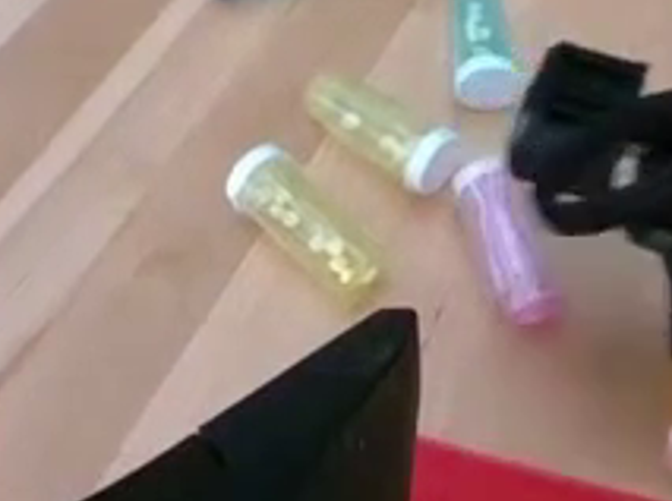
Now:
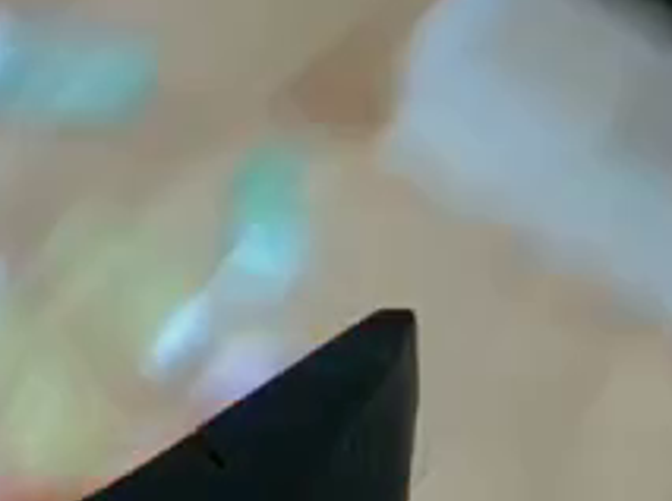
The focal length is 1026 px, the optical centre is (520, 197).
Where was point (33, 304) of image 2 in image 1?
[310, 151]
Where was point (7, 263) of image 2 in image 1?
[283, 124]
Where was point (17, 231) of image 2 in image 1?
[285, 93]
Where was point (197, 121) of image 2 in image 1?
out of view
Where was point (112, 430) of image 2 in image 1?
[392, 241]
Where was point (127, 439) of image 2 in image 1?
[405, 246]
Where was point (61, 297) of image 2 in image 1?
[331, 141]
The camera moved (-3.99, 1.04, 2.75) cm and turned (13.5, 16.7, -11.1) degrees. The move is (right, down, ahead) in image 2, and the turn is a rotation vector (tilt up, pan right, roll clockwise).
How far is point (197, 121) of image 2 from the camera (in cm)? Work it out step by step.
Match in image 1: out of view, so can't triangulate
Depth ~ 42.1 cm
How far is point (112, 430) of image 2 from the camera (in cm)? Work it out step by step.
Match in image 1: (392, 241)
Lens distortion: small
Without the rotation = (392, 241) rotated by (-13.5, -16.7, 11.1) degrees = (24, 445)
Parallax in x = 24 - 112 = -88 px
Pixels from centre = 24 - 520 = -496 px
Depth = (focal length * move right - pixels from centre * move ahead) / parallax = (1026 * (-3.99) - (-496) * 2.75) / (-88) = (-4093.74 - (-1364)) / (-88) = -2729.74 / (-88) = 31.0 cm
